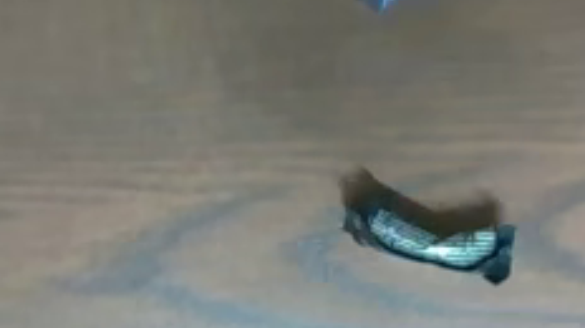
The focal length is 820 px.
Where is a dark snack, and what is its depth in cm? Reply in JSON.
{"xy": [457, 238], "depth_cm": 38.5}
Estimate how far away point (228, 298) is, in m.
0.410
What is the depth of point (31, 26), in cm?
45.4
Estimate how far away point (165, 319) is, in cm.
40.9
